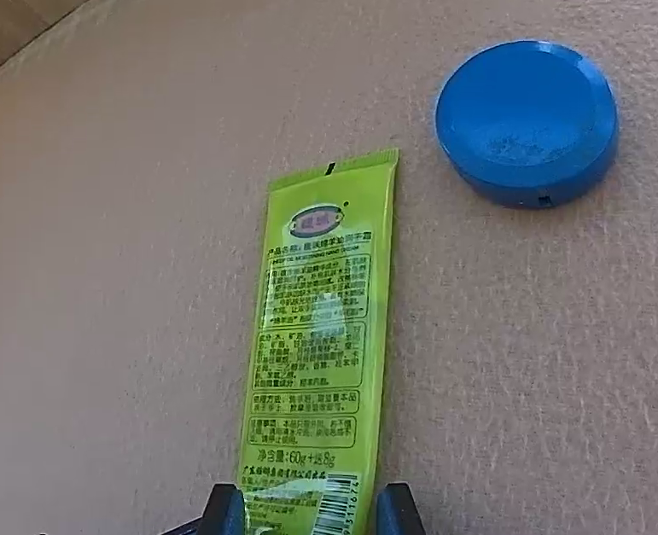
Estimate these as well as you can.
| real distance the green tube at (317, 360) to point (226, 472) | 2.0 in |
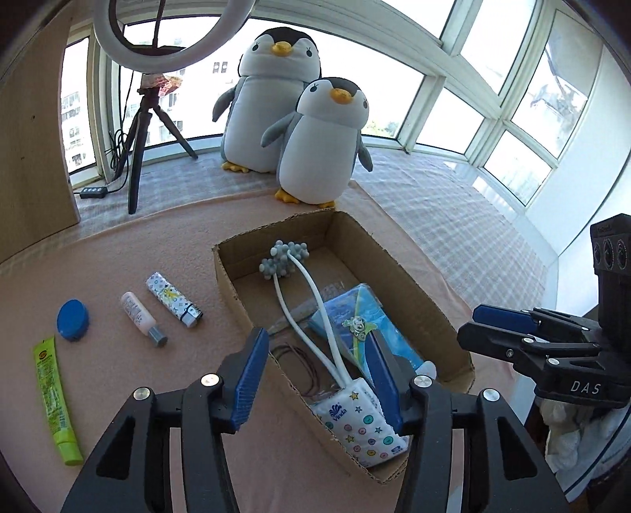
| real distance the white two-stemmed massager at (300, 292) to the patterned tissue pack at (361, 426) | 6.5 in |
